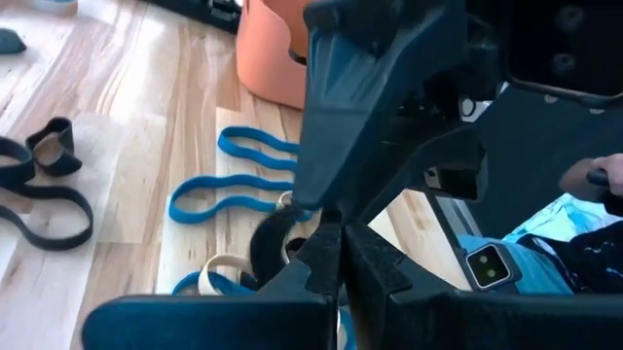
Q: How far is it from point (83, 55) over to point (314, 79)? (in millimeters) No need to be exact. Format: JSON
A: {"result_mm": 353}
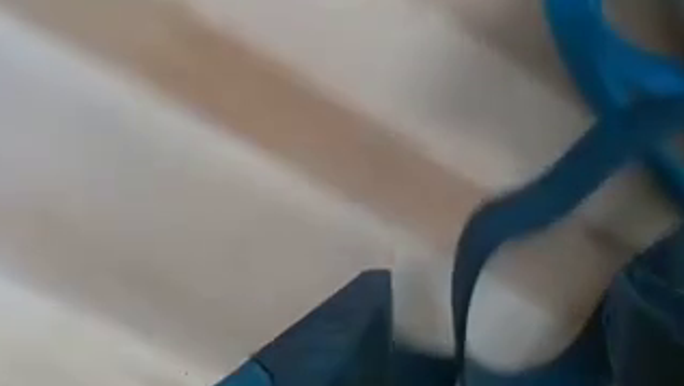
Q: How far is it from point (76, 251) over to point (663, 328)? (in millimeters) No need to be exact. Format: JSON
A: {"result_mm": 112}
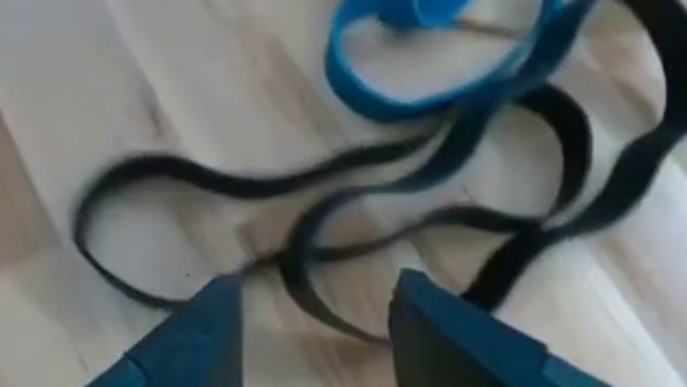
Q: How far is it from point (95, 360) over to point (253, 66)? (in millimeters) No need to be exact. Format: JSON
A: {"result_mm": 100}
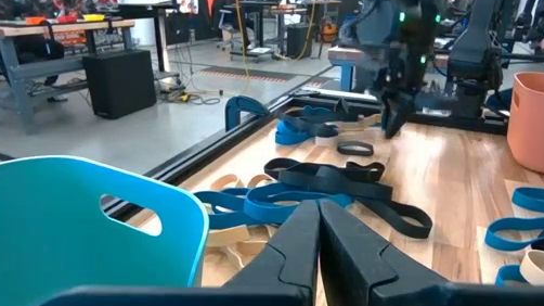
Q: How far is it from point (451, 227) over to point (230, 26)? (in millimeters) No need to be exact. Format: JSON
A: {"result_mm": 5655}
